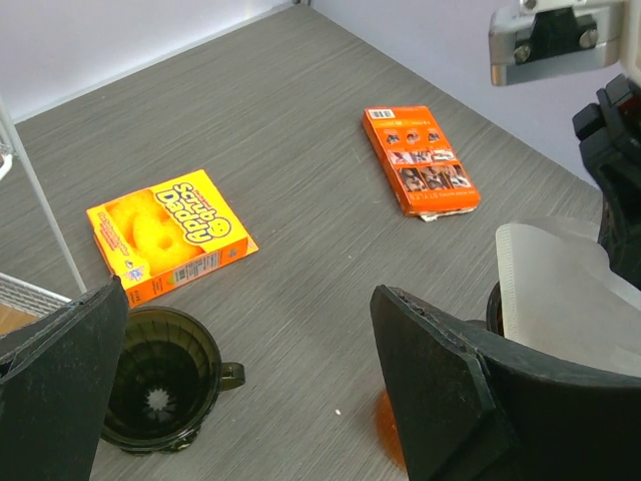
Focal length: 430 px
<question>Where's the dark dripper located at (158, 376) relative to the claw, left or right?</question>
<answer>Easy: left.</answer>
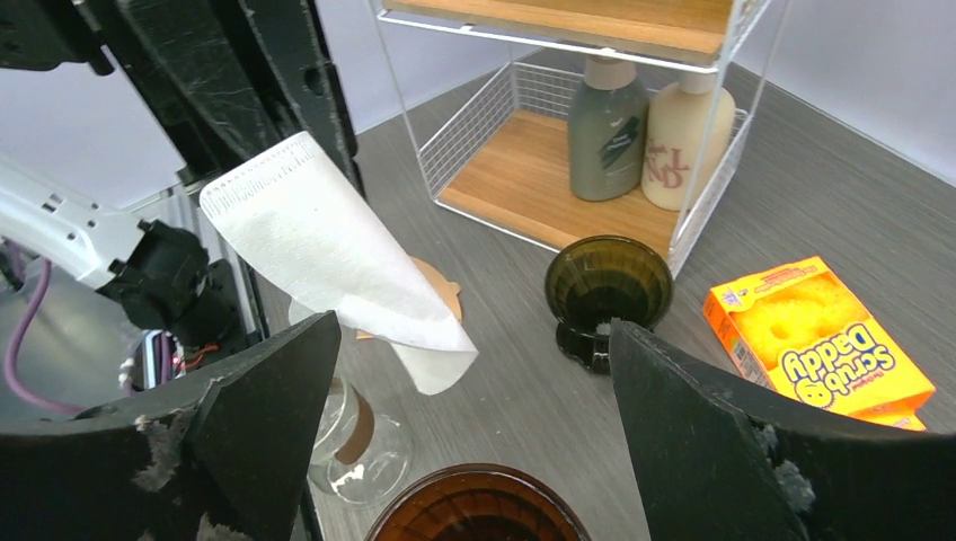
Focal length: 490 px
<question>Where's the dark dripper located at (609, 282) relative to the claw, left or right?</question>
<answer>Easy: right.</answer>
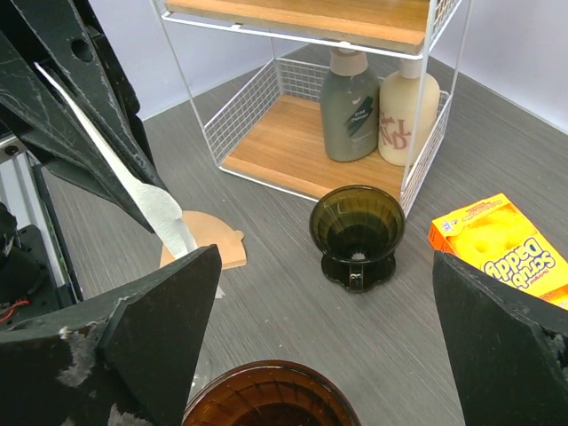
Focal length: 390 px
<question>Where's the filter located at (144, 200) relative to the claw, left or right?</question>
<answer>Easy: left.</answer>
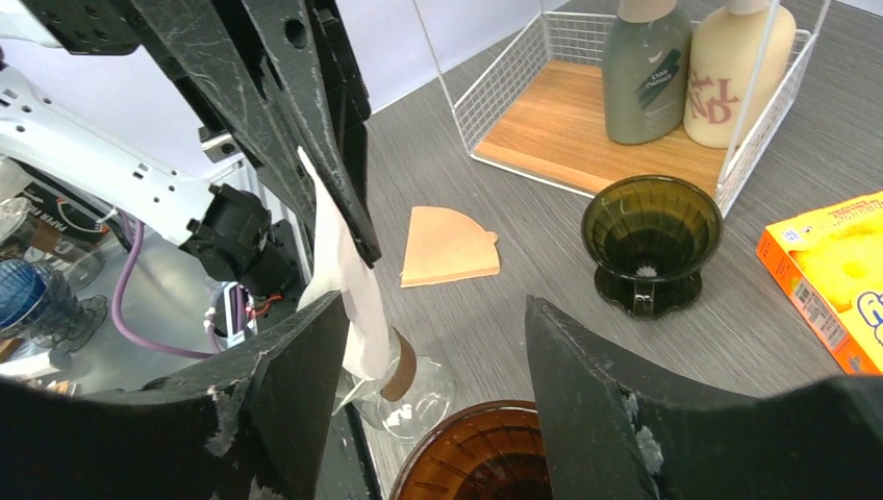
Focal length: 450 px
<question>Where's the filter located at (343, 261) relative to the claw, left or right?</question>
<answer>Easy: left.</answer>
